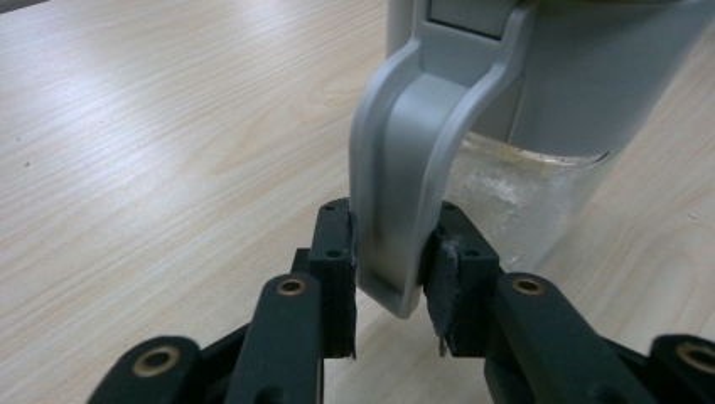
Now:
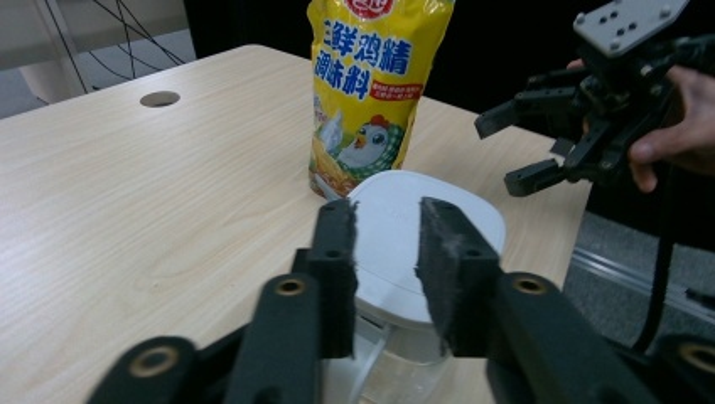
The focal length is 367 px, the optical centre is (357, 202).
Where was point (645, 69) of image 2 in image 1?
out of view
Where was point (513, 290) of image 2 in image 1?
on the gripper
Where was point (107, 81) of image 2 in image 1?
out of view
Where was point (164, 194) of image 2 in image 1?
[324, 28]
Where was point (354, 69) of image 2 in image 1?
out of view
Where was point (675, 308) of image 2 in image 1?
out of view
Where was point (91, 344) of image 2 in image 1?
[272, 149]
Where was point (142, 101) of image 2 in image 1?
out of view
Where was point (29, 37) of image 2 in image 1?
out of view
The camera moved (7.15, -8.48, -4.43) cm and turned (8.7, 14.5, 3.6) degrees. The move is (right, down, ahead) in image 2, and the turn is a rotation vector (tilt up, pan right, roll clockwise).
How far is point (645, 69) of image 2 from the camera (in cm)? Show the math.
In image 1: out of view, so can't triangulate
Estimated depth: about 23.6 cm
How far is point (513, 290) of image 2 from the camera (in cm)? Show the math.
In image 1: it moves with the camera, so can't triangulate
Estimated depth: about 6.8 cm
